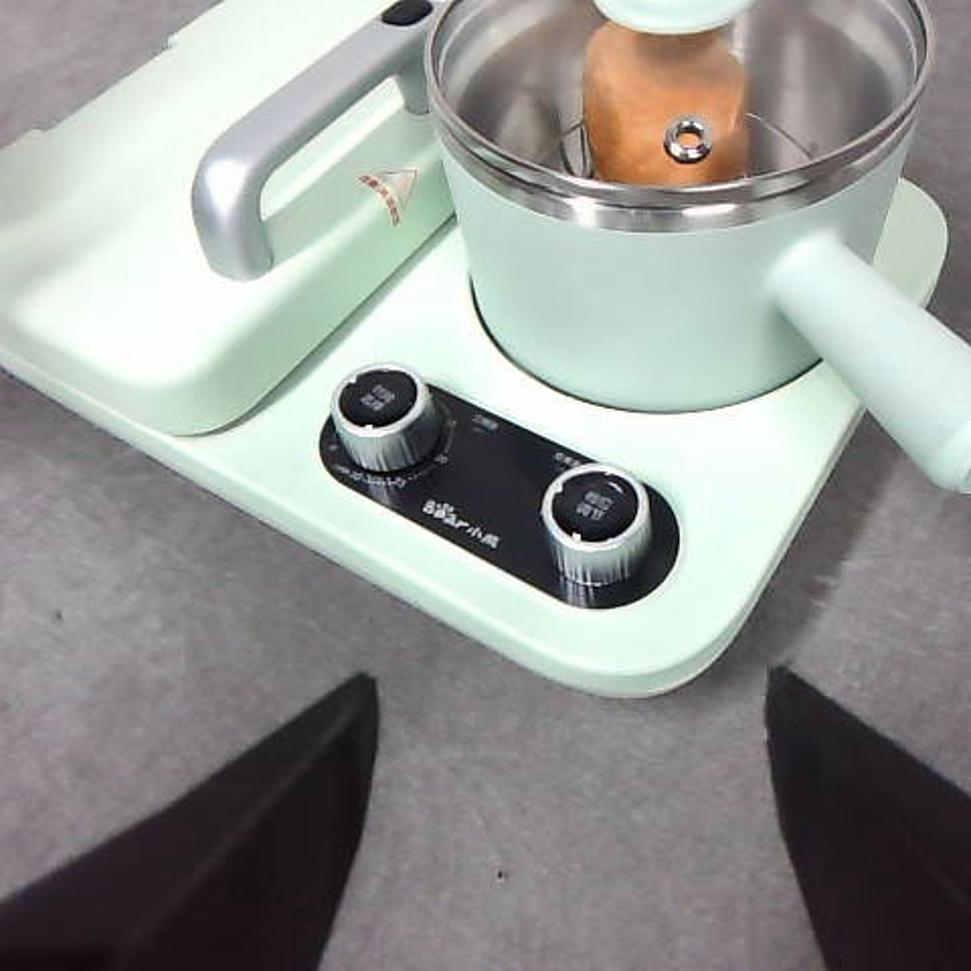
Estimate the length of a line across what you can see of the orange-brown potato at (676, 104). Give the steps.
True span: about 5.2 cm
Edges: (585, 104), (745, 104)
Span in the image = 745 - 585 = 160 px
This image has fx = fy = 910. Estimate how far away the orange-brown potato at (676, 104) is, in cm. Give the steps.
Distance from the camera = focal length * true span / span in the image = 910 * 5.2 / 160 = 29.6 cm
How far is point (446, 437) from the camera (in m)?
0.318
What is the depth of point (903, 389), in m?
0.241
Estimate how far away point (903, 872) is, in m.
0.080
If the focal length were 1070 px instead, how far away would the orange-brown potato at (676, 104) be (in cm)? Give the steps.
Distance from the camera = focal length * true span / span in the image = 1070 * 5.2 / 160 = 34.8 cm
